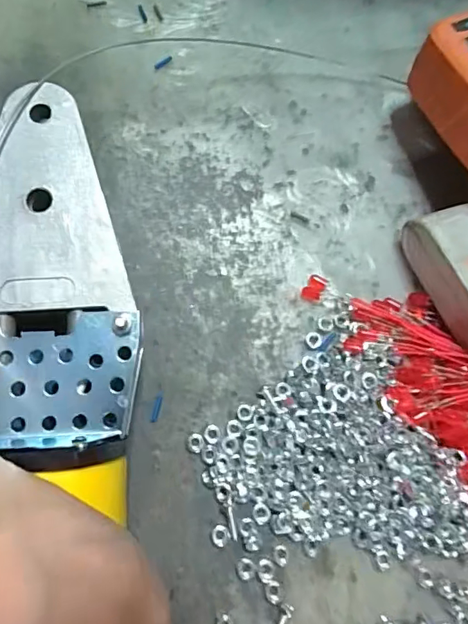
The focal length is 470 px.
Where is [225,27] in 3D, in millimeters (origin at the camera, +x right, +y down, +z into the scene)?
(-5, -154, 242)

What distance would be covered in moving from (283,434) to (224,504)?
0.035 meters

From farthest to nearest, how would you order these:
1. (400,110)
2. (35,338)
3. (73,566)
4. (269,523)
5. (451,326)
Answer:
(400,110) > (451,326) > (269,523) > (35,338) > (73,566)

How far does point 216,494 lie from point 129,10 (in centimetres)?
24.2

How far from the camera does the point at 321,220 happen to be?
225 millimetres

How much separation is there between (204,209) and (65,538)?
0.147m

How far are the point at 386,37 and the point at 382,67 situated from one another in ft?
0.062

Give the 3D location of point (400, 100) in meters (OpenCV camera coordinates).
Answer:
(0.089, -0.113, 0.247)

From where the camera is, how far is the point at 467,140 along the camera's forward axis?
0.198 meters

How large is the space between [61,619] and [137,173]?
0.174m

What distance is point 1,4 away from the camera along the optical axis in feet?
0.751

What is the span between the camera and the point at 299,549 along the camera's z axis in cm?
19.4

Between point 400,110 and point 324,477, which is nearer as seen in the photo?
point 324,477

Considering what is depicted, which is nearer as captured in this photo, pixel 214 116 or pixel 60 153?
pixel 60 153

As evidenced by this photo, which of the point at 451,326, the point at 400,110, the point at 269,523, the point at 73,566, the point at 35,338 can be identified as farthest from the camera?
the point at 400,110

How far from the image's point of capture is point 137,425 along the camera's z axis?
196mm

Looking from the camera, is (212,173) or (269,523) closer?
(269,523)

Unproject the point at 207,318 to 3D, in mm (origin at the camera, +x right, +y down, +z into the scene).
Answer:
(-12, 2, 208)

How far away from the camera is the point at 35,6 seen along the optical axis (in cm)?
23.0

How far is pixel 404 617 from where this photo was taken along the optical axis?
195 mm

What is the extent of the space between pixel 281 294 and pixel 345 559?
0.351 feet

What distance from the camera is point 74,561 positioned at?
4.54 inches

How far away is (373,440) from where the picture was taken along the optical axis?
197mm
